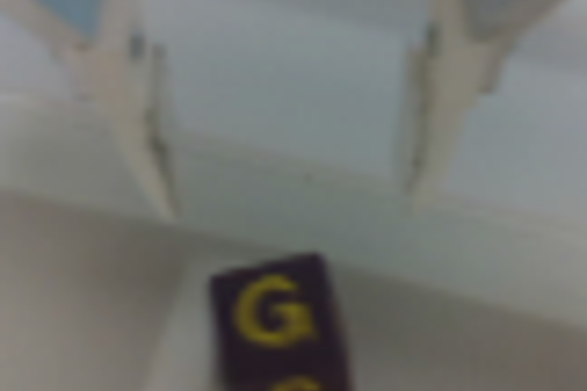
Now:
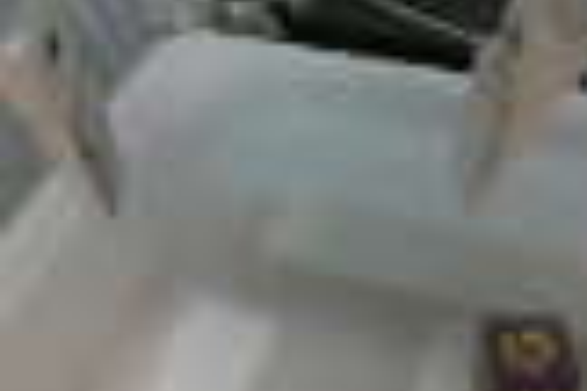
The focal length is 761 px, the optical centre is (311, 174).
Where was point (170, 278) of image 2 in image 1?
out of view
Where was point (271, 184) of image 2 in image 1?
out of view
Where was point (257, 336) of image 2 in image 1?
out of view
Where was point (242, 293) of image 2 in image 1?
out of view
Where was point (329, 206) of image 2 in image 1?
[46, 105]
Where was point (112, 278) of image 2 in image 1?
out of view
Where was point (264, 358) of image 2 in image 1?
out of view
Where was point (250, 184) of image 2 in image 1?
out of view
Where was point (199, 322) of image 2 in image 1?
out of view
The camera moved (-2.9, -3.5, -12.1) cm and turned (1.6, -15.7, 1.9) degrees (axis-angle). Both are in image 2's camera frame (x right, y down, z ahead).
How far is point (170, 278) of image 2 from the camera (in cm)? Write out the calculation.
In image 1: out of view, so can't triangulate
Estimated depth ~ 39.9 cm
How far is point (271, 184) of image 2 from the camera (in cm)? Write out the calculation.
In image 1: out of view, so can't triangulate
Estimated depth ~ 43.2 cm
